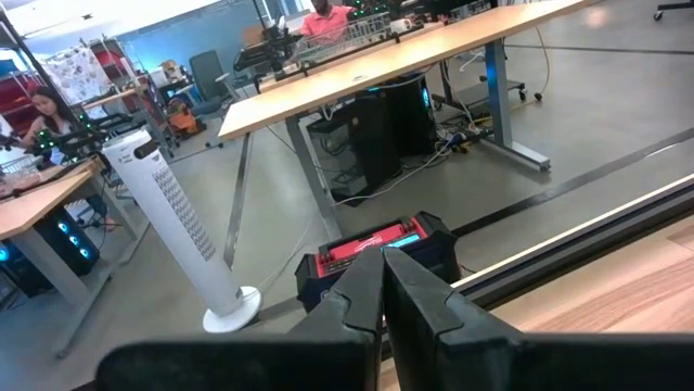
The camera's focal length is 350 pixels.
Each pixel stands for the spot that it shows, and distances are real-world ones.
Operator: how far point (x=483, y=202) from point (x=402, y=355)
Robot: About 196.6cm
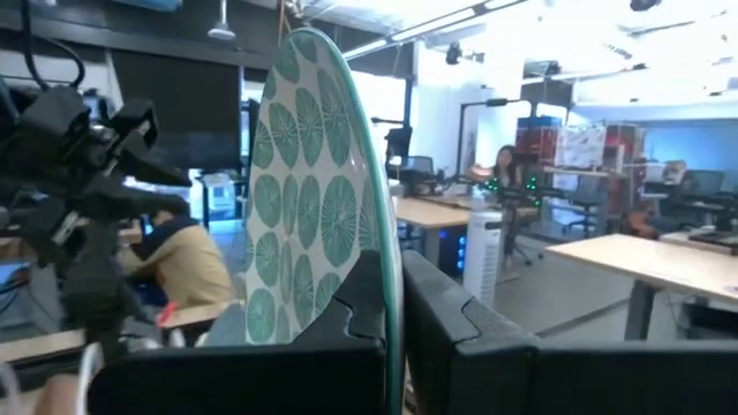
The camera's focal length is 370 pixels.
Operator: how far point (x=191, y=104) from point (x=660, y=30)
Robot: About 555.0cm
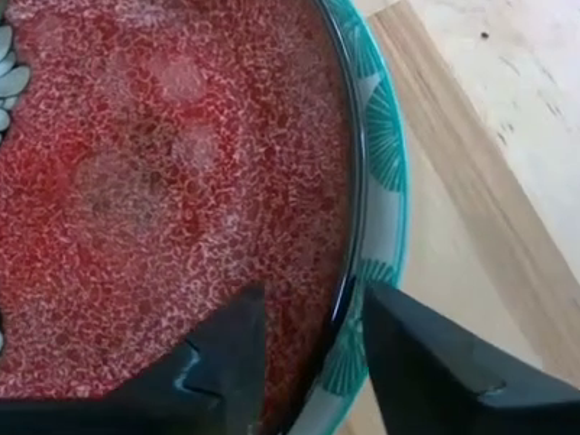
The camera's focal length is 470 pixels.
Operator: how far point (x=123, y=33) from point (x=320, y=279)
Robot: About 10.1cm
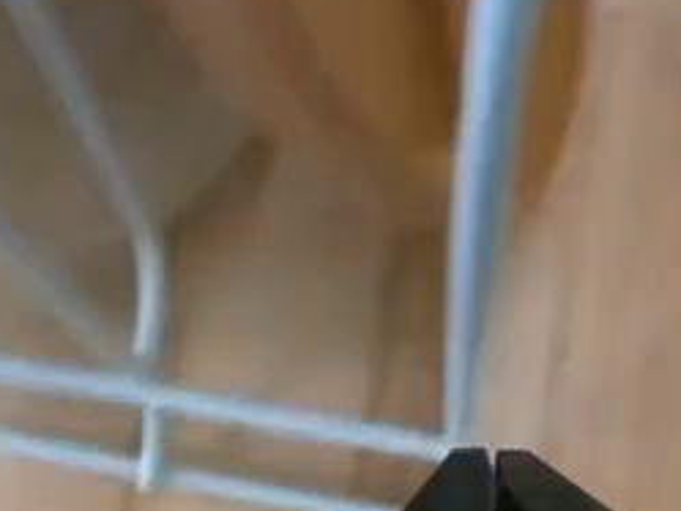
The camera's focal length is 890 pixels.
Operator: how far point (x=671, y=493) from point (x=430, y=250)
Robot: About 8.6cm
